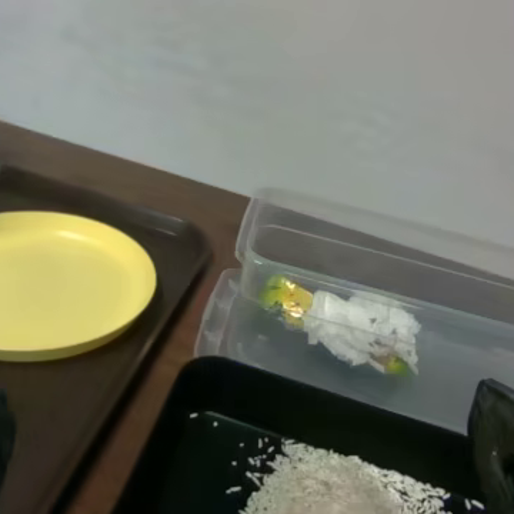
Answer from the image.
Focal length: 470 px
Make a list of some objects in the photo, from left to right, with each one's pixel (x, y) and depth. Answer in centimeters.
- black tray: [220, 413], 30.2 cm
- crumpled white plastic: [364, 327], 35.8 cm

